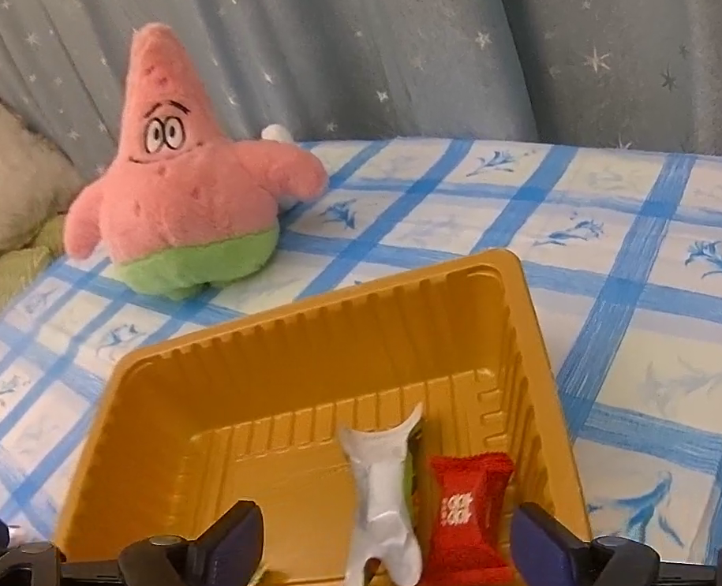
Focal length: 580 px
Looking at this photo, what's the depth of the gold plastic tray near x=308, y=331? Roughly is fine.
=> The gold plastic tray near x=308, y=331 sits about 352 millimetres away.
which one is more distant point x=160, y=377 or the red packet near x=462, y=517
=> Probably point x=160, y=377.
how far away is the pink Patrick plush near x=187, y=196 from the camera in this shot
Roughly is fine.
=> Its depth is about 465 millimetres.
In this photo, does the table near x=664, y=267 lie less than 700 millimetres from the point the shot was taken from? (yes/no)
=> Yes.
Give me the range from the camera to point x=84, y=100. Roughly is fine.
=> It's 1181 millimetres away.
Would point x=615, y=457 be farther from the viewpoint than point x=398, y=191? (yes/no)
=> No.
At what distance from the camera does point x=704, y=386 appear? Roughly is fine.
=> 290 millimetres or so.
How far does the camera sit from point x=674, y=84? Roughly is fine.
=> 513 millimetres from the camera.
